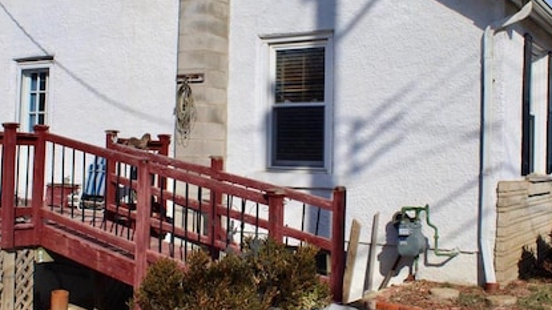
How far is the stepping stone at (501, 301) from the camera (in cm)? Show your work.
Edge pixels: (486, 299), (517, 299)
Real size ≈ 30.7 cm
Size in pixels = 517 - 486 = 31 px
Focal length ≈ 710 px
Depth = focal length * real size / size in pixels = 710 * 30.7 / 31 = 703.1 cm
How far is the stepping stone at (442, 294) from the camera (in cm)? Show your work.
Edge pixels: (430, 293), (459, 294)
Real size ≈ 29.6 cm
Size in pixels = sqrt((459 - 430)^2 + (294 - 293)^2) = 29 px
Depth = focal length * real size / size in pixels = 710 * 29.6 / 29 = 724.7 cm
